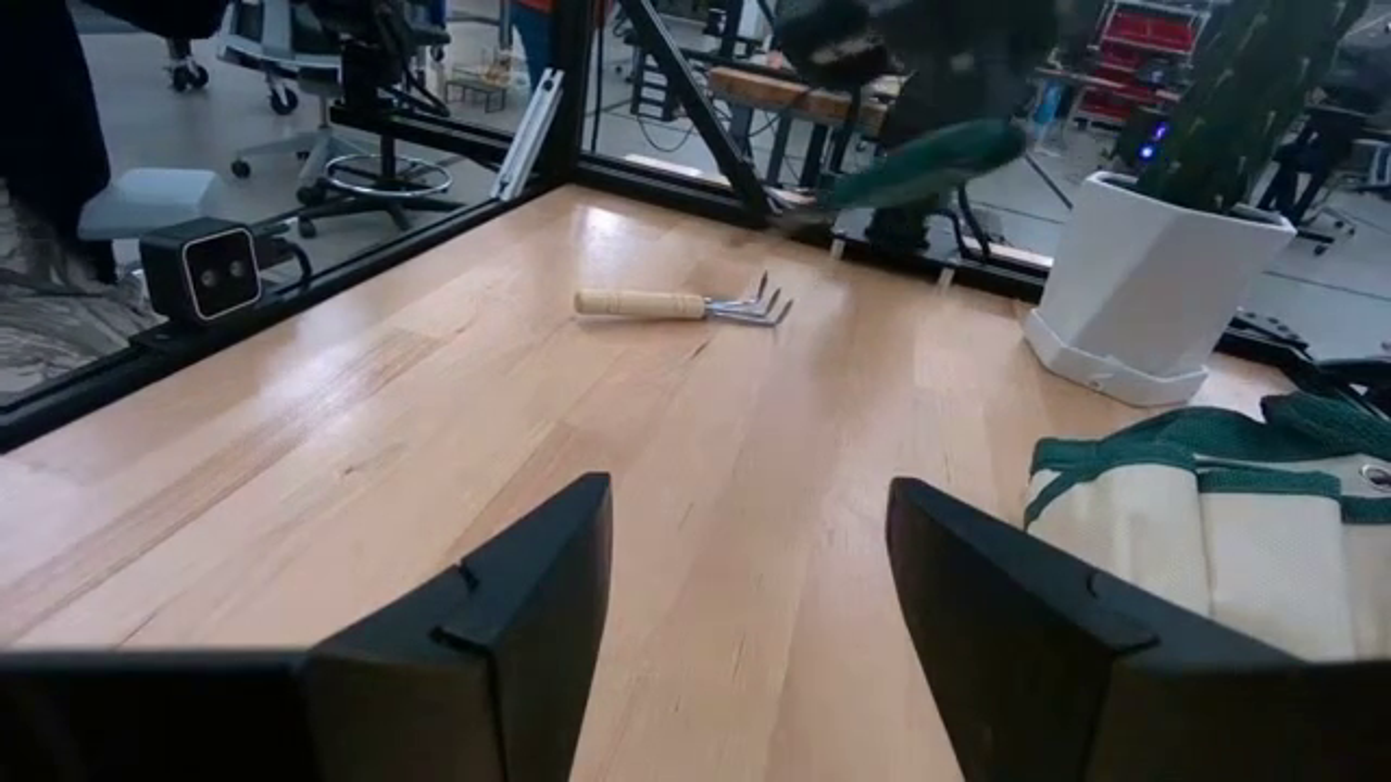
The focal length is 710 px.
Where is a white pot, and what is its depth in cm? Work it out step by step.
Location: (1157, 263)
Opposite edges: (1113, 394), (1188, 209)
Span in the image = √((1188 - 1113)² + (394 - 209)²) = 200 px
Real span ≈ 13.7 cm
Distance from the camera = focal length · real span / span in the image = 710 · 13.7 / 200 = 48.6 cm
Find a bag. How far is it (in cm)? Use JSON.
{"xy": [1224, 507], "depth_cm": 22.7}
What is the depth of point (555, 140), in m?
0.726
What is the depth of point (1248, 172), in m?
0.466
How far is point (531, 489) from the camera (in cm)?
32.5
